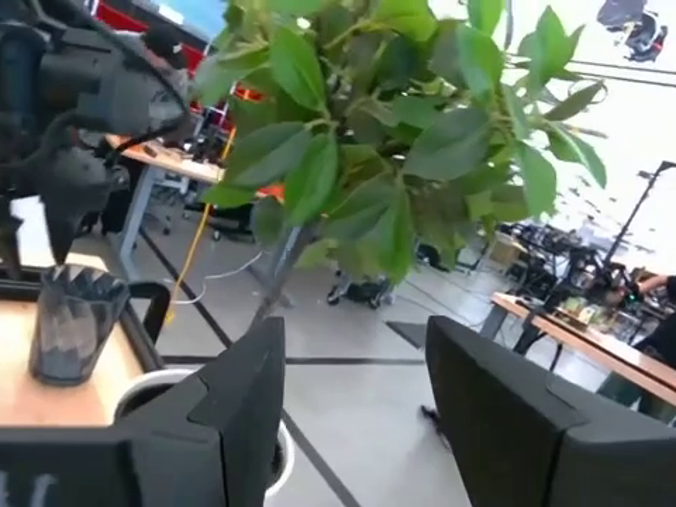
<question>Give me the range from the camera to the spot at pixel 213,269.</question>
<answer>135.2in</answer>
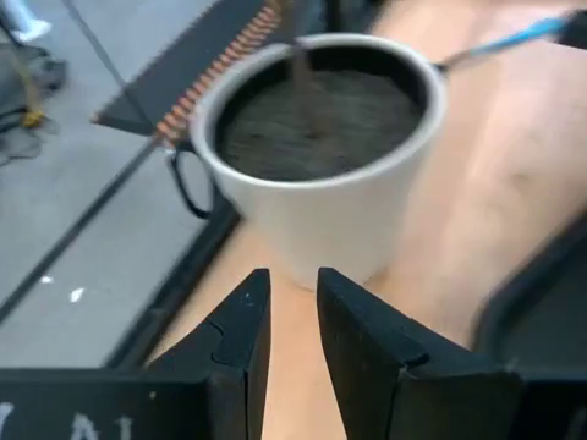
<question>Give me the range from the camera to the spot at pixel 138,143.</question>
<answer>70.3in</answer>
